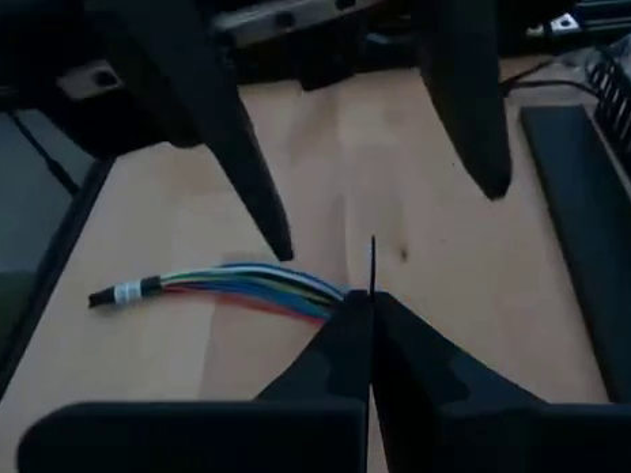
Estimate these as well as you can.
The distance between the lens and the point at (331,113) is 40.7 centimeters.
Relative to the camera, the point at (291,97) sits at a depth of 43.2 centimeters.
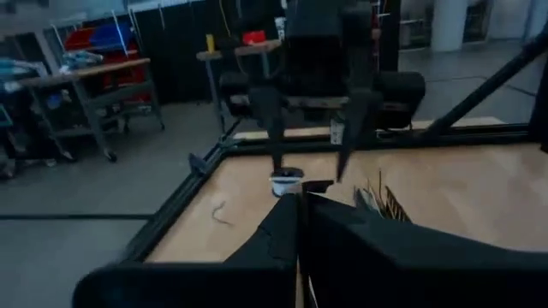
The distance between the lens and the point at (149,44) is 452.8 centimeters.
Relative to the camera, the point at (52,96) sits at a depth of 308.8 centimeters.
